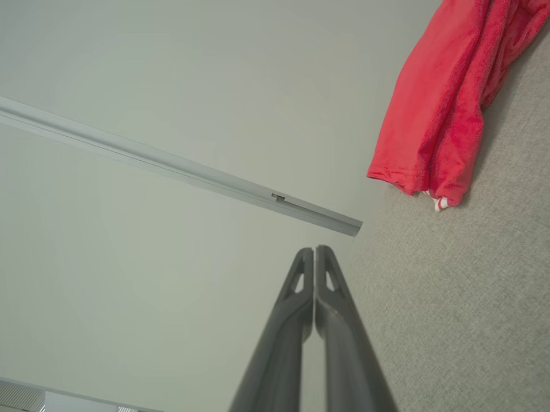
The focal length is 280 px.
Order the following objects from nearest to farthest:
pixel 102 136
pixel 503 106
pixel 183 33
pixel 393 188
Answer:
pixel 503 106 → pixel 393 188 → pixel 183 33 → pixel 102 136

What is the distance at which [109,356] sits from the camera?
3.344 feet

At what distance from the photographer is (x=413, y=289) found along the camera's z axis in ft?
0.766

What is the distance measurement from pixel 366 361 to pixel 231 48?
68.9 centimetres

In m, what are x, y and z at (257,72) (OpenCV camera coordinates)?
(-0.036, -0.288, 0.644)

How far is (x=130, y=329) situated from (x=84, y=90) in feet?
2.377

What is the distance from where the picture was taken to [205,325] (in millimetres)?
943

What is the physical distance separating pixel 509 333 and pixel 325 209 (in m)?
0.614

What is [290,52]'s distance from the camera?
623mm

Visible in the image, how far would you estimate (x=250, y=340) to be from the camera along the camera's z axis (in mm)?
931

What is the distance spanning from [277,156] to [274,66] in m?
0.193

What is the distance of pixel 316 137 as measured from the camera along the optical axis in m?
0.681

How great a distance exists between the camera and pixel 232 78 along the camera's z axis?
654 millimetres

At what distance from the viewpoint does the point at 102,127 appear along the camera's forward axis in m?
0.718

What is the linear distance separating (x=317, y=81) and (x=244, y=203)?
34.3cm

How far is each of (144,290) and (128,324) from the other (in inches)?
6.33

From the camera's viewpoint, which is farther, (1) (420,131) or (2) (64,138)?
(2) (64,138)

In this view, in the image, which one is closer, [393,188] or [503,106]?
[503,106]

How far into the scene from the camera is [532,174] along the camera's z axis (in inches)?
6.38

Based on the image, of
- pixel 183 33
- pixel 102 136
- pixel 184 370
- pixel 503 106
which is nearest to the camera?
pixel 503 106

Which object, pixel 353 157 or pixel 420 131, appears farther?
pixel 353 157

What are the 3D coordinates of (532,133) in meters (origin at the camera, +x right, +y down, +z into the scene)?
(0.174, -0.051, 0.174)

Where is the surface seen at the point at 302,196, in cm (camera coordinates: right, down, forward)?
(7.0, -2.4, 74.1)
